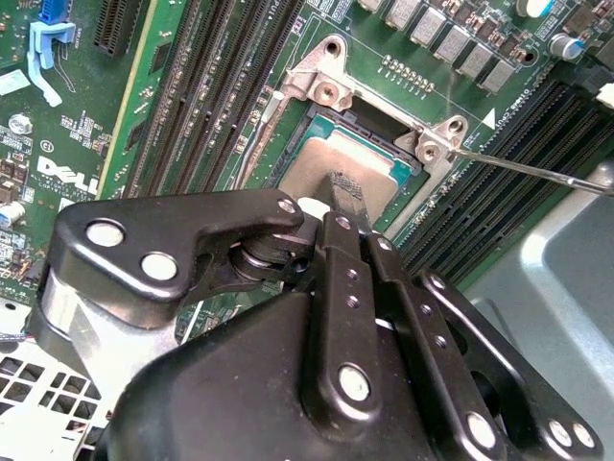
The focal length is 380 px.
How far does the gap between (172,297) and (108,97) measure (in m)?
0.109

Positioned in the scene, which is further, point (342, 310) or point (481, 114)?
point (481, 114)

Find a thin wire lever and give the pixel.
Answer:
[537,170]

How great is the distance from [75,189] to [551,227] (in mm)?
211

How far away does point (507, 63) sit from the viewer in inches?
5.06

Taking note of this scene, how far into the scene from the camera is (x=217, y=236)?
0.091 meters

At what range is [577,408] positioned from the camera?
0.419ft

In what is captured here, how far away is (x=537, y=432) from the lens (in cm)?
8.3

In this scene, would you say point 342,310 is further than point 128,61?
No

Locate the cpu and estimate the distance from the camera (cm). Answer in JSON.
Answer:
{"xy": [321, 164], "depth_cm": 14.7}

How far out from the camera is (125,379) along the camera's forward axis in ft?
0.198

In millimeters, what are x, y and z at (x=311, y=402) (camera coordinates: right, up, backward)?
(1, -28, -60)

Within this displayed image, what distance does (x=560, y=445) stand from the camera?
8.0 cm

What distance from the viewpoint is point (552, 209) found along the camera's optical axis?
168 millimetres

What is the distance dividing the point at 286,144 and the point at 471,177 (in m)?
0.076

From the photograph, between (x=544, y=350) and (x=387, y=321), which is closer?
(x=387, y=321)

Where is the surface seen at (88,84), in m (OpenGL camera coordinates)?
(-0.080, 0.053, -0.139)

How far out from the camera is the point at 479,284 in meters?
0.189

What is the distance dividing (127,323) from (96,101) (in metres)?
0.109
